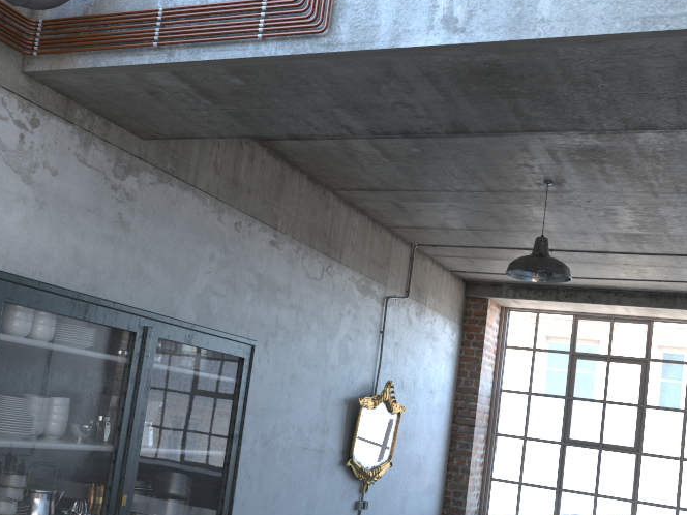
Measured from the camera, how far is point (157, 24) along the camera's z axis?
4.41 metres

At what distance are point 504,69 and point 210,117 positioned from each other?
5.97 ft

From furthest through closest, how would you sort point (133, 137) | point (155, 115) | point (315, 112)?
point (133, 137) > point (155, 115) > point (315, 112)

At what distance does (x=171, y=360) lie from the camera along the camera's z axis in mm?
5138

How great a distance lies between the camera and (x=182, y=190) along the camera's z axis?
20.2 feet

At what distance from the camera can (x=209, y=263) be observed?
6.50 m

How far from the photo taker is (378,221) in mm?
9346

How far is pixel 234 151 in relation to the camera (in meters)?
6.75

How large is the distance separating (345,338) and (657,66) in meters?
5.32

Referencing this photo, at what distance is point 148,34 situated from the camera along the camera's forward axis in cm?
443

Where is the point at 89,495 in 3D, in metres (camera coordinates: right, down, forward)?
(-1.28, 1.20, 4.53)

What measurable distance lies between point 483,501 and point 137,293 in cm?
790

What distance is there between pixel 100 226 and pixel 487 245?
211 inches

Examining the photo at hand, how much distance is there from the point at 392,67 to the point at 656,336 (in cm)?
894

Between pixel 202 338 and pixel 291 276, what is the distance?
2339mm

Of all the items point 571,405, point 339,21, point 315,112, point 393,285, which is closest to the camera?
point 339,21

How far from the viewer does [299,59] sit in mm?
4152

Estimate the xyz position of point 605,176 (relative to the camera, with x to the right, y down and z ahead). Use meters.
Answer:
(1.93, -0.60, 6.93)

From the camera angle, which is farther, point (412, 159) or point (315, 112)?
point (412, 159)

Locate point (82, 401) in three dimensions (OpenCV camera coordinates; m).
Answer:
(-1.29, 0.71, 4.45)

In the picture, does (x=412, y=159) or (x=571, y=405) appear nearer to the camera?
(x=412, y=159)

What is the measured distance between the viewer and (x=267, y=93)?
15.2ft

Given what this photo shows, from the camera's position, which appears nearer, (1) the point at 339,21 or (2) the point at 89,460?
(1) the point at 339,21
